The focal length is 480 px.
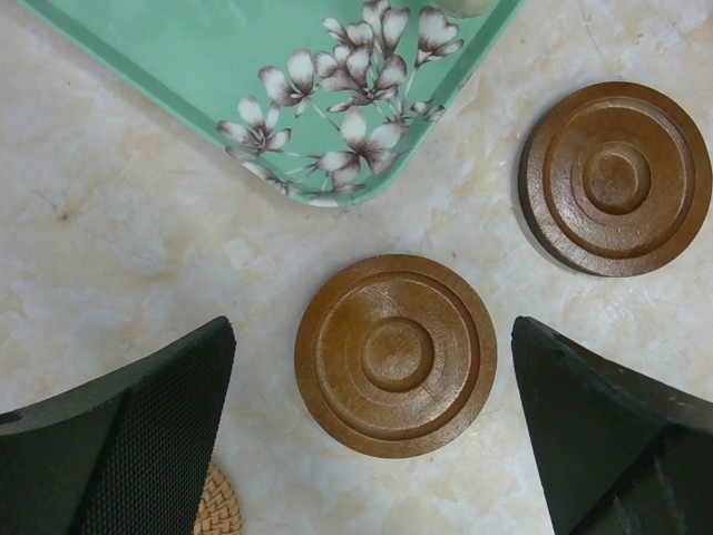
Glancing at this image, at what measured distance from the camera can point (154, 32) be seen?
0.854ft

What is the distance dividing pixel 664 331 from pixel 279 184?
9.25 inches

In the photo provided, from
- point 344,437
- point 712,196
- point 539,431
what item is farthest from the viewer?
point 712,196

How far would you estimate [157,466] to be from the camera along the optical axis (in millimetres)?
97

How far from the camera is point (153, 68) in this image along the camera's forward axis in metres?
0.261

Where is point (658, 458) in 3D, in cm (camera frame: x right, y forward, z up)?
(4.7, 7.3, -3.0)

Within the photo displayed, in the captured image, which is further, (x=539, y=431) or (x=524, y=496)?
(x=524, y=496)

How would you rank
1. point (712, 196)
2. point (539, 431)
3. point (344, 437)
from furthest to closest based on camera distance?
point (712, 196), point (344, 437), point (539, 431)

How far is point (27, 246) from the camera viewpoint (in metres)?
0.261

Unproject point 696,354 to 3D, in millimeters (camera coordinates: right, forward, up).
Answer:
(200, 274, -52)

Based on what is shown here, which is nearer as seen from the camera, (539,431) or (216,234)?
(539,431)

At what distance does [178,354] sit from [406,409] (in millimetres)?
173

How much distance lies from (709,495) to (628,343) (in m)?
0.239

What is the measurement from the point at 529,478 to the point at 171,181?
0.856 ft

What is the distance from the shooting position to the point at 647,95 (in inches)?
10.33

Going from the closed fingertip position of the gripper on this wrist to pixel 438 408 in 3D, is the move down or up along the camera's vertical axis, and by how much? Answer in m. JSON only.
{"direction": "down", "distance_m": 0.057}

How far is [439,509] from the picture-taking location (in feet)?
0.882

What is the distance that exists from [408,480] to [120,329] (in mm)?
178

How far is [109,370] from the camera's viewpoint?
0.860 feet

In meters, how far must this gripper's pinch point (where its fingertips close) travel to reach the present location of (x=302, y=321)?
0.112

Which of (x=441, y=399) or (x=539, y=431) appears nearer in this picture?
(x=539, y=431)

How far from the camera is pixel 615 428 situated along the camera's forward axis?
85 mm

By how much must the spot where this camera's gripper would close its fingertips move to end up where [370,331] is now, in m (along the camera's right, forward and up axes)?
(0.003, 0.110, -0.015)

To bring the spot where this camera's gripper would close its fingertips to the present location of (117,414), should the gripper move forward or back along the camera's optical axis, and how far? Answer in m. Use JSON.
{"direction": "back", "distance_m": 0.068}

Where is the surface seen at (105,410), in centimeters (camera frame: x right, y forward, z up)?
(-4.1, 7.9, -2.3)

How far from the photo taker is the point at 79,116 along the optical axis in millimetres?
262

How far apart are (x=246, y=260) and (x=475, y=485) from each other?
18.0cm
